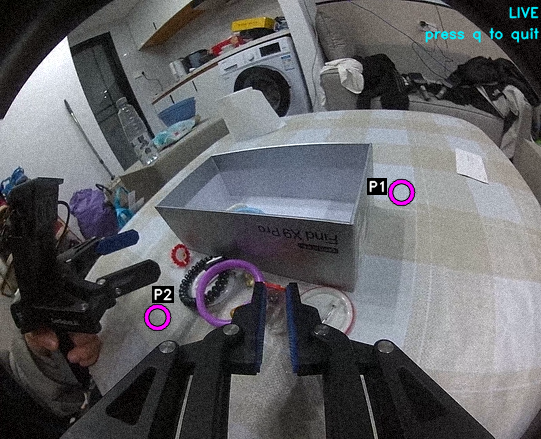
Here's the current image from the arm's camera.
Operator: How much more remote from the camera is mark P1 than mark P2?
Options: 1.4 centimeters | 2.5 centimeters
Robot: 2.5 centimeters
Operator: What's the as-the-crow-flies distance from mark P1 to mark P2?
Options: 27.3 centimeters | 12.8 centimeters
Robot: 27.3 centimeters
